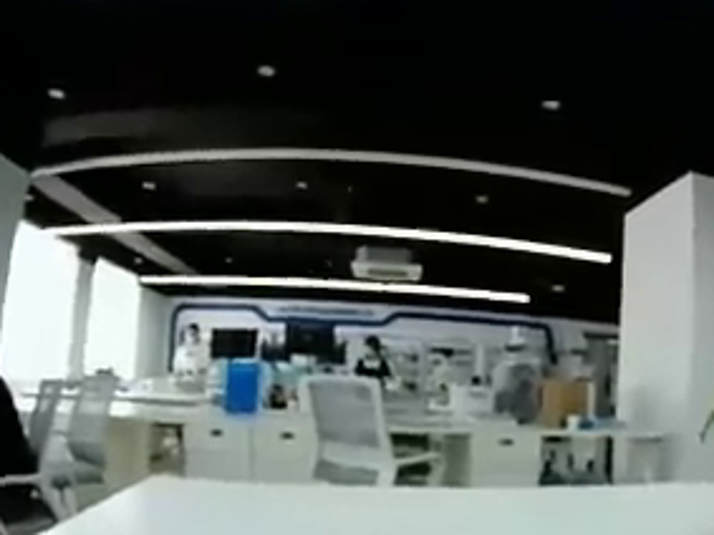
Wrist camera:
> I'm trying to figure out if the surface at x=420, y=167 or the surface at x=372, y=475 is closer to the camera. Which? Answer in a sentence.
Of the surface at x=420, y=167 and the surface at x=372, y=475, the lower depth value goes to the surface at x=372, y=475.
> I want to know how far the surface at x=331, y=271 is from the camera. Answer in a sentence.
Along the camera's viewing axis, the surface at x=331, y=271 is 5.23 m out.
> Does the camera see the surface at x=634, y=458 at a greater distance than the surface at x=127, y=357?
No
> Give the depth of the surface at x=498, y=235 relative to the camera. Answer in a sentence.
The distance between the lens and the surface at x=498, y=235 is 4.76 m.
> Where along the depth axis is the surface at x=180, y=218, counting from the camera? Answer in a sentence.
In camera coordinates, the surface at x=180, y=218 has a depth of 4.96 m.
